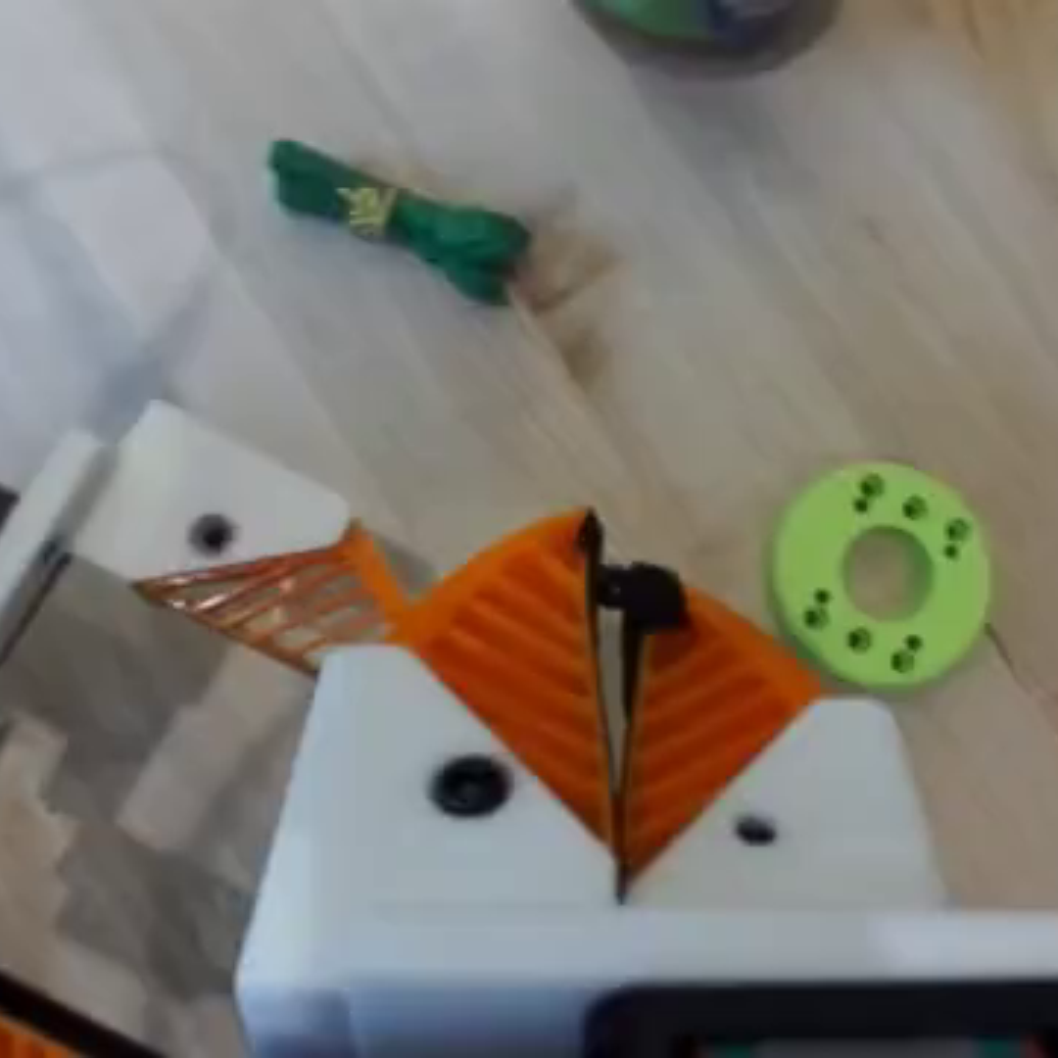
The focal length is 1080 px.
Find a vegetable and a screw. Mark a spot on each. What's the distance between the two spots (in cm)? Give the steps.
Vegetable: pixel (392, 216), depth ≈ 41.3 cm
Screw: pixel (639, 601), depth ≈ 18.1 cm
Difference in the image plane ≈ 15.5 cm
Depth difference = 41.3 − 18.1 = 23.2 cm
Distance = √(difference in the image plane² + depth difference²) = √(15.5² + 23.2²) = 27.9 cm
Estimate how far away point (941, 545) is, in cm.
42.3
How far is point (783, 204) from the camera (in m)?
0.454
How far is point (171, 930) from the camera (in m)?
0.396
